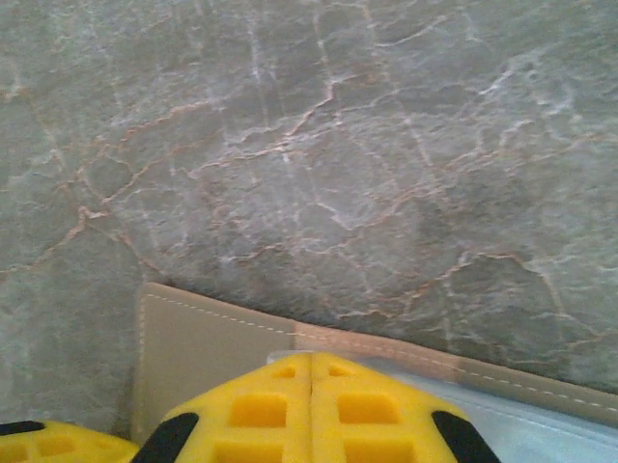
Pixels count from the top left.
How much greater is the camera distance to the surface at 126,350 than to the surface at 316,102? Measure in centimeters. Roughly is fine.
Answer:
3 cm
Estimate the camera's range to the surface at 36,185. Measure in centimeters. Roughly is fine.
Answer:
15 cm
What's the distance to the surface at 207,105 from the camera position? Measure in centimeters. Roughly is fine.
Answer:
12 cm
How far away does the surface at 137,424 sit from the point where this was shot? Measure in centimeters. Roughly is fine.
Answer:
13 cm
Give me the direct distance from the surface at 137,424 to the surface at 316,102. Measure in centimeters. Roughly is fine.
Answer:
13 cm
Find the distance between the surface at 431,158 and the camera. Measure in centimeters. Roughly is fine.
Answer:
10 cm
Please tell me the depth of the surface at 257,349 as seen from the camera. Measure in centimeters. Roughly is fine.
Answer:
11 cm
